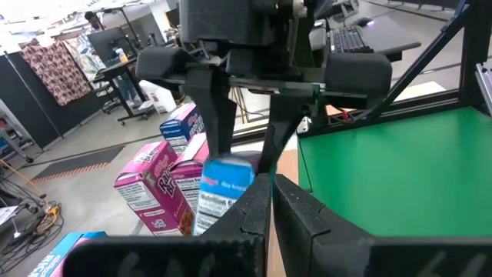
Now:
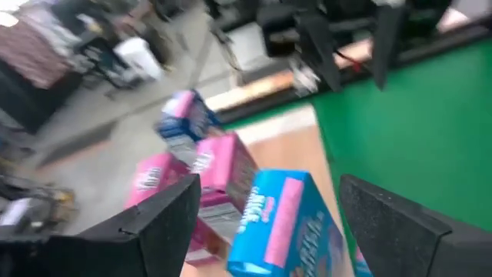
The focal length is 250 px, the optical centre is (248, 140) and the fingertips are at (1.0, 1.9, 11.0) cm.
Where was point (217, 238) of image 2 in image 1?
[191, 214]
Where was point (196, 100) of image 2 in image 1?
[197, 111]
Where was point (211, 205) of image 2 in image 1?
[191, 176]
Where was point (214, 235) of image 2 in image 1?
[189, 211]
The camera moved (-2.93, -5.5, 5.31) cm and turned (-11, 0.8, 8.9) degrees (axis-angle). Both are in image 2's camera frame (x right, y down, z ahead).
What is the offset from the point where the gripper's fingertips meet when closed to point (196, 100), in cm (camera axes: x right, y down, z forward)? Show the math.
Same point in image 1: (197, 111)
Lens distortion: small
Corrected for the turn = (197, 111) rotated by (11, -0.8, -8.9) degrees = (183, 70)
Shift in y = 70 − 100 = -30 px
Pixels from centre = 70 − 140 = -70 px
Depth = (focal length × move down − pixels from centre × move ahead) / shift = (250 × (-5.5) − (-70) × 5.31) / (-30) = (-1375 − (-371.7)) / (-30) = -1003.3 / (-30) = 33.4 cm
Right of the camera = (x − centre x) × depth / focal length = (196 − 248) × 33.4 / 250 = -6.9 cm
Down from the camera = (y − centre y) × depth / focal length = (100 − 140) × 33.4 / 250 = -5.3 cm
Offset = (right, down, depth) − fingertips = (-6.9, -5.3, 33.4) − (1.0, 1.9, 11.0) = (-7.9, -7.2, 22.4) cm
If I closed now, would that point be between the fingertips? no
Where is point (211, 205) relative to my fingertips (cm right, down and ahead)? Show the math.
Same point in image 1: (191, 176)
Lens distortion: small
Corrected for the turn = (191, 176) rotated by (11, -0.8, -8.9) degrees = (191, 137)
Shift in y = 137 − 205 = -68 px
Pixels from centre = 137 − 140 = -3 px
Depth = (focal length × move down − pixels from centre × move ahead) / shift = (250 × (-5.5) − (-3) × 5.31) / (-68) = (-1375 − (-15.93)) / (-68) = -1359.07 / (-68) = 20.0 cm
Right of the camera = (x − centre x) × depth / focal length = (211 − 248) × 20.0 / 250 = -3.0 cm
Down from the camera = (y − centre y) × depth / focal length = (205 − 140) × 20.0 / 250 = 5.2 cm
Offset = (right, down, depth) − fingertips = (-3.0, 5.2, 20.0) − (1.0, 1.9, 11.0) = (-4.0, 3.3, 9.0) cm
If I closed now, would that point be between the fingertips? no
